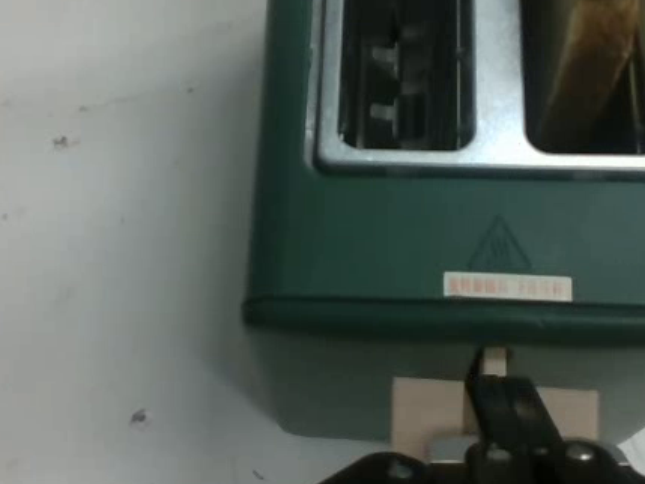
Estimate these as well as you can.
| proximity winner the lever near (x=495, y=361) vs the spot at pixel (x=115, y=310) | the lever near (x=495, y=361) |
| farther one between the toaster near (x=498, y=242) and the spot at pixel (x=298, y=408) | the spot at pixel (x=298, y=408) |
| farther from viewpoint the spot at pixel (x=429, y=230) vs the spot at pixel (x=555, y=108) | the spot at pixel (x=555, y=108) |
